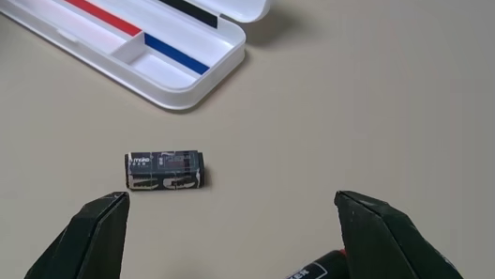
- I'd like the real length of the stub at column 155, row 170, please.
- About 4.1 cm, I think.
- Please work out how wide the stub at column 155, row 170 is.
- Maybe 2.0 cm.
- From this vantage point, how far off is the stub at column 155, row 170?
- 19.5 cm from the camera.
